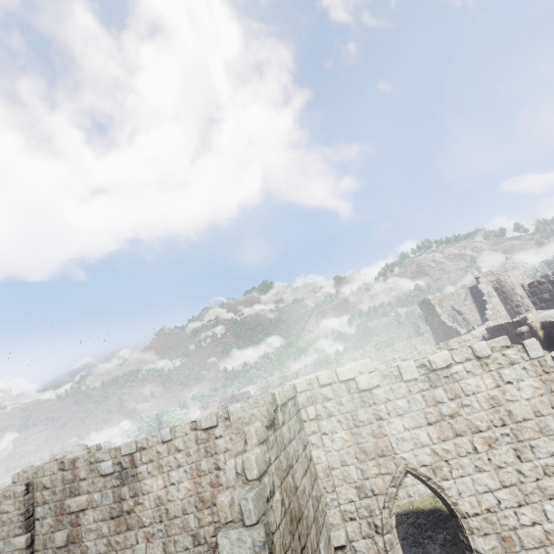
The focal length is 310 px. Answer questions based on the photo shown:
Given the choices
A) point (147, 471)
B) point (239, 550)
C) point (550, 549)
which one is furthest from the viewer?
point (147, 471)

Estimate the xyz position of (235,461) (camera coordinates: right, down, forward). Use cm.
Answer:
(-73, 327, 551)

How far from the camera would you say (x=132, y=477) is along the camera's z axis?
10015 millimetres

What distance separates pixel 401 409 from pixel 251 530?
216 inches

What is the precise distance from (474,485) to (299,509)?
4670 mm

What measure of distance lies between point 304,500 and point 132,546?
6.46 m

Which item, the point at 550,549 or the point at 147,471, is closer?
the point at 550,549

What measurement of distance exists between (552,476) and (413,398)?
3314 millimetres

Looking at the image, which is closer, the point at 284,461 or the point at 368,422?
the point at 284,461

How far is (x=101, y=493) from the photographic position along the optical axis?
397 inches

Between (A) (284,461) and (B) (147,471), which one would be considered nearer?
(A) (284,461)

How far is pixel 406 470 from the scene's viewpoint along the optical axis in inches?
321

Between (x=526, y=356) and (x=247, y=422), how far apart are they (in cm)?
739

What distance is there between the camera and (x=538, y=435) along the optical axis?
7.62 metres

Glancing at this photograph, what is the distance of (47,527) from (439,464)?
12.3 meters

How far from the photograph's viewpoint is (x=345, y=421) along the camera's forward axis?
28.9ft

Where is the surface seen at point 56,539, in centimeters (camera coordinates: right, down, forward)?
(-697, 834, 990)

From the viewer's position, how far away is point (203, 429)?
32.1ft

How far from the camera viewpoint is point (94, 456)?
10.5m

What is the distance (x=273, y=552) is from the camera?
475cm

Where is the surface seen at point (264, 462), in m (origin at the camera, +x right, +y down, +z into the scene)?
(-0.22, 3.28, 5.50)

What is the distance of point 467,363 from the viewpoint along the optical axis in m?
8.45

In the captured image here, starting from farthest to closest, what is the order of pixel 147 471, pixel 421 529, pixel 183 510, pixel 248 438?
pixel 421 529, pixel 147 471, pixel 183 510, pixel 248 438
